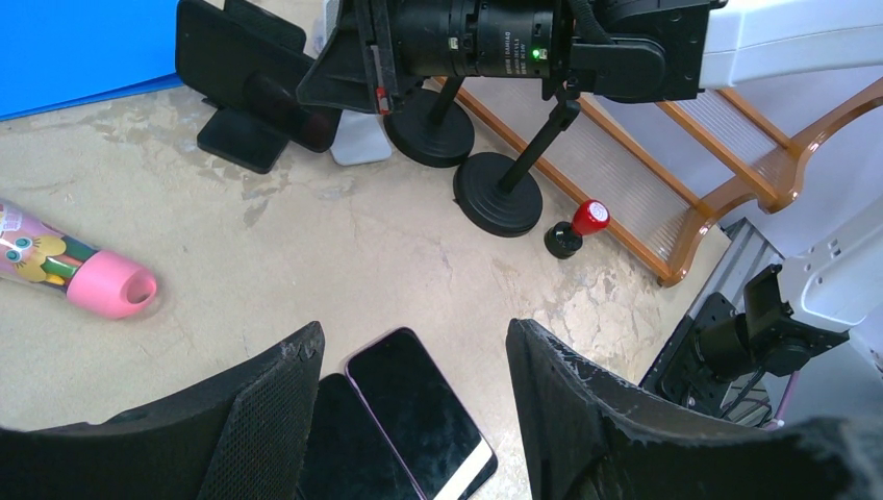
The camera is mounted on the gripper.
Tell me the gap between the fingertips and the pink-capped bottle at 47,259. About 29.3 centimeters straight-line.
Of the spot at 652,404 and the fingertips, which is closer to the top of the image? The fingertips are nearer the top of the image than the spot at 652,404.
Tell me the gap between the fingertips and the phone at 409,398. About 24.6 centimeters straight-line.
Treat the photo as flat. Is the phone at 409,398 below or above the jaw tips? In the photo, the phone at 409,398 is below the jaw tips.
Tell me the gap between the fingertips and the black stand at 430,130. About 40.8 centimeters straight-line.
